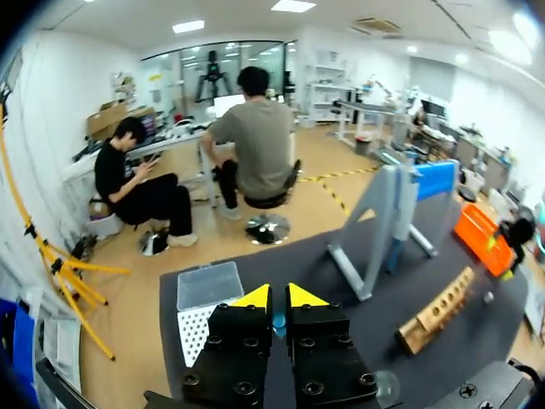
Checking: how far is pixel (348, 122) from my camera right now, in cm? Approximately 451 cm.
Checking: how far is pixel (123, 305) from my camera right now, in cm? Approximately 101 cm.
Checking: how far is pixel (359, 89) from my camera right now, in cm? Approximately 406 cm.
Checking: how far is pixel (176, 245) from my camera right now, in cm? Approximately 149 cm.
